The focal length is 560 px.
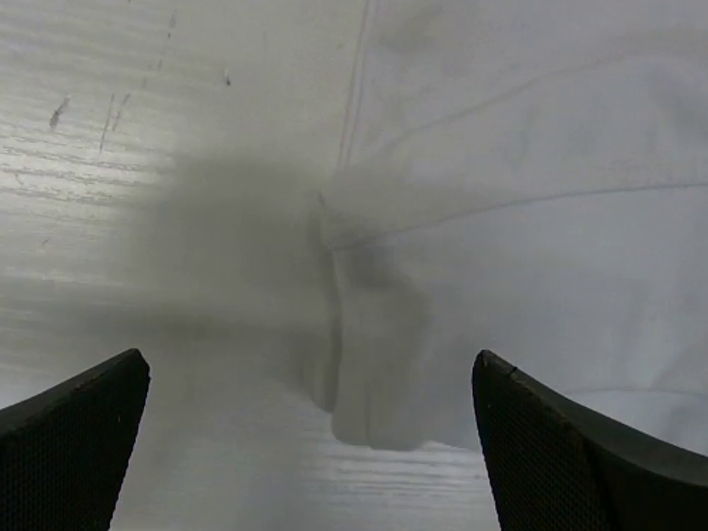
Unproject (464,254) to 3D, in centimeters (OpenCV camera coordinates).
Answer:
(3.9, -0.4, 20.2)

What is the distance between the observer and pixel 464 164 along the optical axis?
0.199 m

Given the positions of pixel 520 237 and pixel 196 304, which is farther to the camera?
pixel 520 237

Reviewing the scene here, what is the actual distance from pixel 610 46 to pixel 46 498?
223 mm

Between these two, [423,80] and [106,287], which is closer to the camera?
[106,287]

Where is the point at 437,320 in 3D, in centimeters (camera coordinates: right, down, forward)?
(3.0, 2.0, 20.1)

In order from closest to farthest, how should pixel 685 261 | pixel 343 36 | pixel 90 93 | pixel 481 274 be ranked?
pixel 90 93
pixel 343 36
pixel 481 274
pixel 685 261

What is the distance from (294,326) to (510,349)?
83mm

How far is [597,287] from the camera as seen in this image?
22.0 centimetres

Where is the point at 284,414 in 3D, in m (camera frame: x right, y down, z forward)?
(-0.024, 0.051, 0.187)

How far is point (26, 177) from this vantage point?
15.8 cm

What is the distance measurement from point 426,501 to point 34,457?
15.4 centimetres

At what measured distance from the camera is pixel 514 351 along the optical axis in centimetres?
21.2

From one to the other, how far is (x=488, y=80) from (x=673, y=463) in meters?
0.152

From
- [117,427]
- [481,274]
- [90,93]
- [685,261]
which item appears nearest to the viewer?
[117,427]

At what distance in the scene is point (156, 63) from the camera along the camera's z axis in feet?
0.545

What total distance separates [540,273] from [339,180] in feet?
0.277

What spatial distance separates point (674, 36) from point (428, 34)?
3.91 inches

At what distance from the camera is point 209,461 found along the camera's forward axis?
18.1cm

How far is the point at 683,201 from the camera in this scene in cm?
22.8

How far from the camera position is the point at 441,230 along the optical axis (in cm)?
19.8

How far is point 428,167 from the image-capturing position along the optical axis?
0.195 meters

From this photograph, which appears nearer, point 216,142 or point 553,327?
point 216,142
